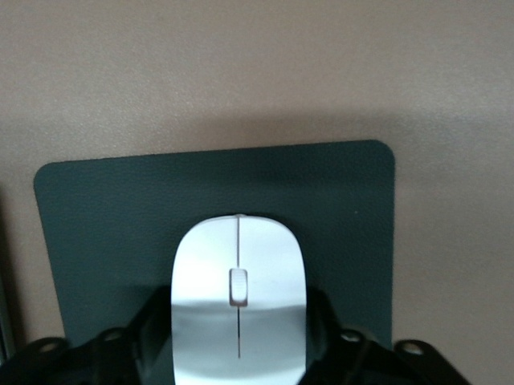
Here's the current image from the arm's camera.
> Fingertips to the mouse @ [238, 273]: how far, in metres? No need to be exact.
0.04 metres from the fingertips.
